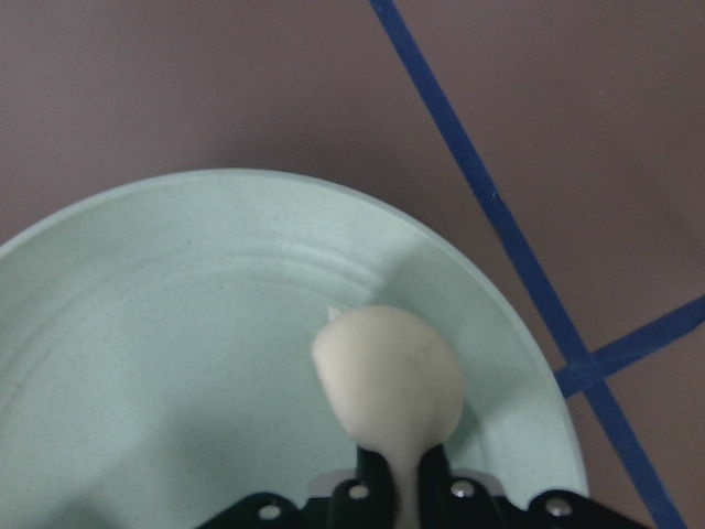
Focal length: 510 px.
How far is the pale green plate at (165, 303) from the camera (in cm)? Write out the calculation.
Real size ≈ 10.1 cm
Edges: (267, 171), (292, 497)
Size in pixels = √((292 − 267)² + (497 − 171)²) = 327 px
Depth = focal length × real size / size in pixels = 510 × 10.1 / 327 = 15.8 cm
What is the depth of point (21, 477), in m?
0.15
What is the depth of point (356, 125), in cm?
20.2
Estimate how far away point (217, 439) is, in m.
0.16
